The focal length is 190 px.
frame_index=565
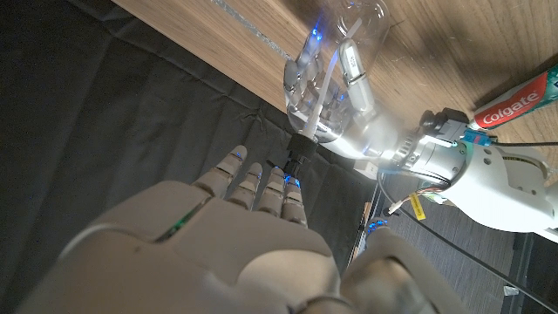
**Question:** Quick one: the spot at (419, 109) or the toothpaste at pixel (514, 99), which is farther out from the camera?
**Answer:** Of the toothpaste at pixel (514, 99) and the spot at (419, 109), the one sitting further away is the spot at (419, 109).

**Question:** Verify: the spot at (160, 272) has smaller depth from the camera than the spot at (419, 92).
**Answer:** yep

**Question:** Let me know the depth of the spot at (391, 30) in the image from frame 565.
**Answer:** From the lens, the spot at (391, 30) in the image from frame 565 is about 22.4 cm away.

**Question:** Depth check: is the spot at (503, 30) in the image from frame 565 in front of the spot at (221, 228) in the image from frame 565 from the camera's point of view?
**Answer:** nope

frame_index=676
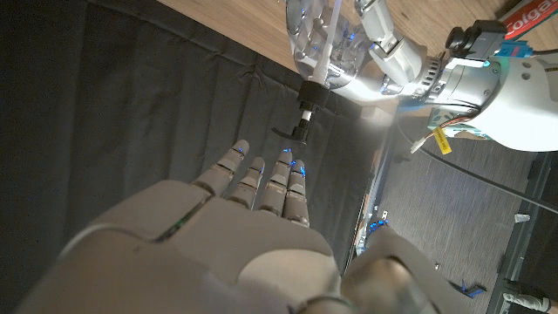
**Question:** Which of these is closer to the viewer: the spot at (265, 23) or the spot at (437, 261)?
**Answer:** Depth-wise, of the spot at (265, 23) and the spot at (437, 261), the nearer is the spot at (265, 23).

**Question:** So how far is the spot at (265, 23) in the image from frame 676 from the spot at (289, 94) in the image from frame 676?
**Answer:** The distance of the spot at (265, 23) in the image from frame 676 from the spot at (289, 94) in the image from frame 676 is about 26.4 cm.

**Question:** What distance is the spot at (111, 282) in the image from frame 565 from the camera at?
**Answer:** The distance between the lens and the spot at (111, 282) in the image from frame 565 is 4.5 cm.

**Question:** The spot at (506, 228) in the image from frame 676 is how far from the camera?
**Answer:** The distance from the camera to the spot at (506, 228) in the image from frame 676 comes out to 153.0 cm.

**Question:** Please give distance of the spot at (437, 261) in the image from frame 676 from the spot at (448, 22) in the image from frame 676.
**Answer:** Going straight from the spot at (437, 261) in the image from frame 676 to the spot at (448, 22) in the image from frame 676 covers 187.5 cm.

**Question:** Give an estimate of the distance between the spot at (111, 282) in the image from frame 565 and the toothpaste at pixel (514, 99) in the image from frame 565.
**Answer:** The toothpaste at pixel (514, 99) in the image from frame 565 lies at a distance from the spot at (111, 282) in the image from frame 565 of about 37.6 cm.

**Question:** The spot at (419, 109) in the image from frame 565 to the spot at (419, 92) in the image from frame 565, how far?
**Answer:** In the real scene, the spot at (419, 109) in the image from frame 565 and the spot at (419, 92) in the image from frame 565 are separated by 4.0 cm, point to point.

